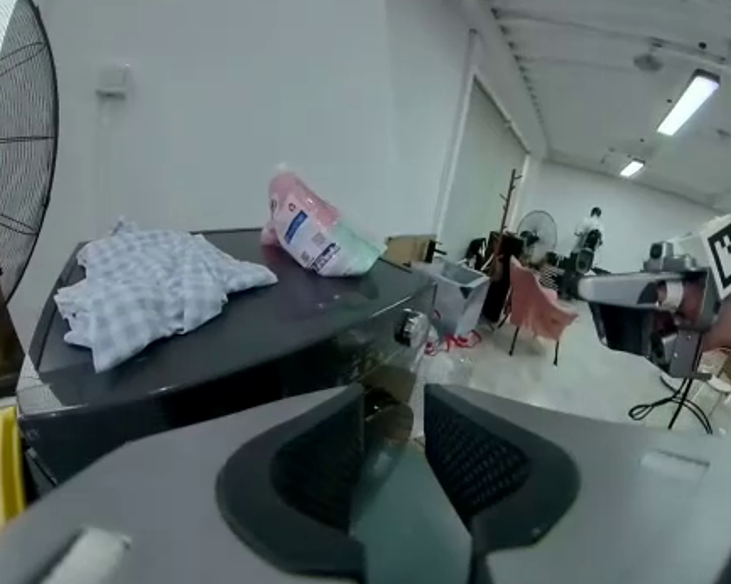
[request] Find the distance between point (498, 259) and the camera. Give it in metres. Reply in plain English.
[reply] Point (498, 259) sits about 2.36 metres away.
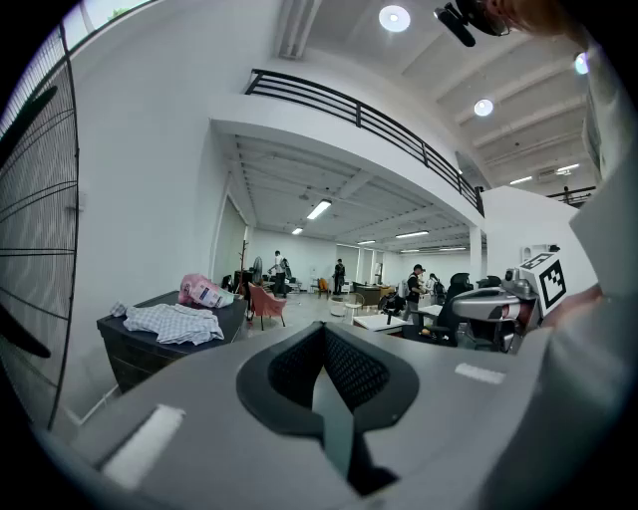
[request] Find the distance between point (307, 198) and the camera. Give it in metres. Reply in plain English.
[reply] Point (307, 198) sits about 2.50 metres away.
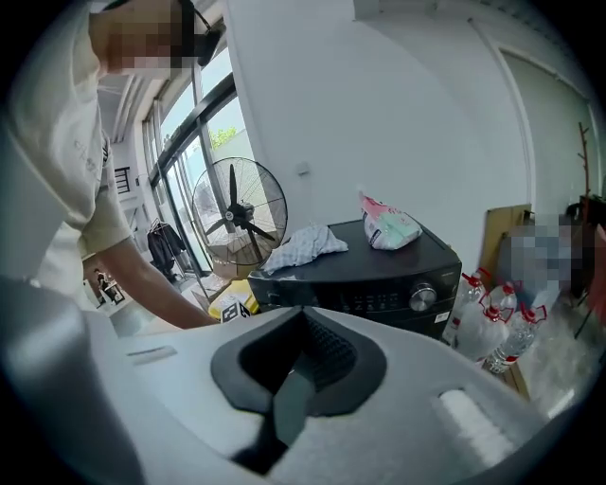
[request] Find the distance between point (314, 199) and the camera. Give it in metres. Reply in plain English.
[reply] Point (314, 199) sits about 1.03 metres away.
